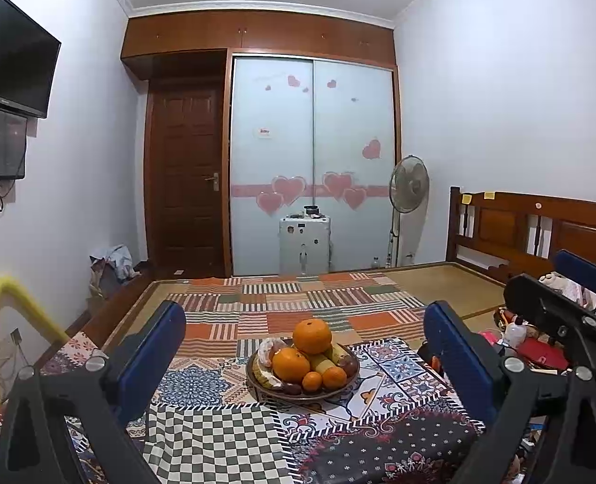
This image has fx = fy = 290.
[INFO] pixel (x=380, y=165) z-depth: 2.4m
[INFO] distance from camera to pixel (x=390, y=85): 2.3m
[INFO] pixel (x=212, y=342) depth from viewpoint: 0.9m
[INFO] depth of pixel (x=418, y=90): 2.0m
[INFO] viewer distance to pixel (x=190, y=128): 2.7m
